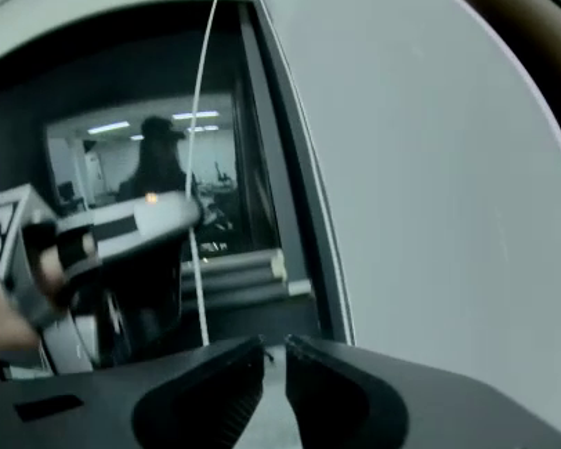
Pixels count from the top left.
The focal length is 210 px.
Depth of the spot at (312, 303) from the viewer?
The spot at (312, 303) is at a depth of 11.4 inches.

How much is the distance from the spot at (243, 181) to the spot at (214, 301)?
The Euclidean distance from the spot at (243, 181) to the spot at (214, 301) measures 7.0 inches.

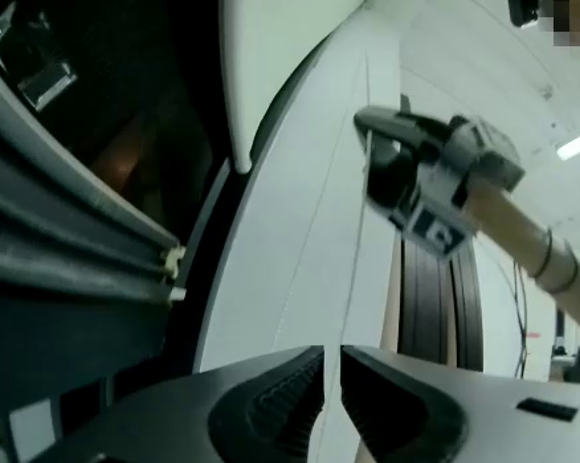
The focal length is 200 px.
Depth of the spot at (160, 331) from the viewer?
The spot at (160, 331) is at a depth of 8.0 inches.

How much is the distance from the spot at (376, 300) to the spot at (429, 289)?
The Euclidean distance from the spot at (376, 300) to the spot at (429, 289) measures 13.0 inches.

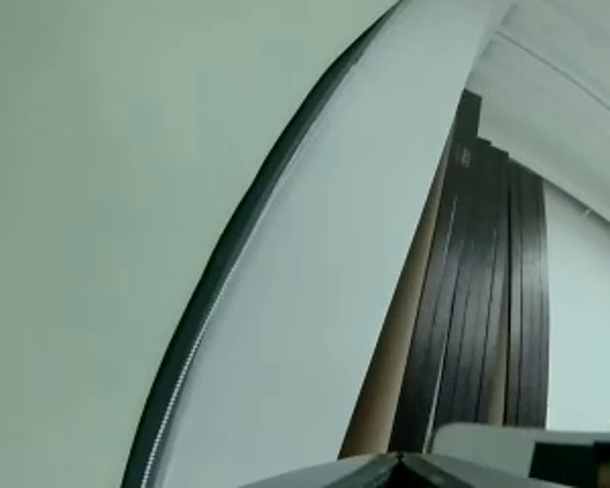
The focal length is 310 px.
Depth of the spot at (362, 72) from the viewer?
The spot at (362, 72) is at a depth of 25.5 inches.

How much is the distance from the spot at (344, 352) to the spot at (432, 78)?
The Euclidean distance from the spot at (344, 352) to the spot at (432, 78) measures 25.4 inches.

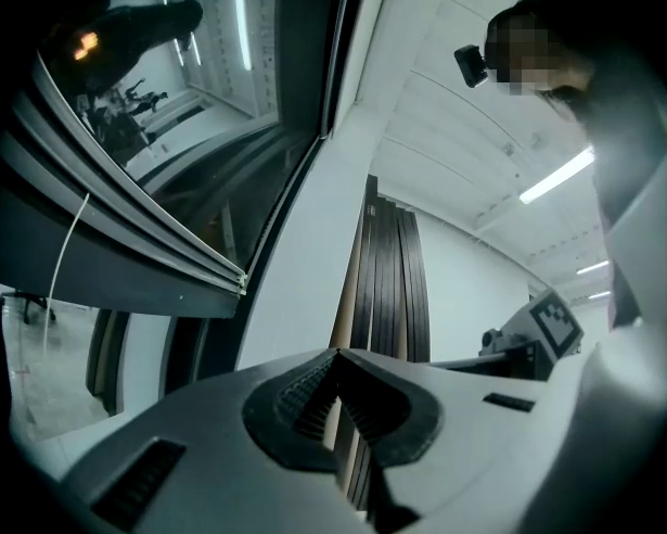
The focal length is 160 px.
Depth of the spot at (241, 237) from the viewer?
The spot at (241, 237) is at a depth of 14.9 inches.

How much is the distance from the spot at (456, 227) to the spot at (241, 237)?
The Euclidean distance from the spot at (456, 227) to the spot at (241, 237) measures 117.0 inches.

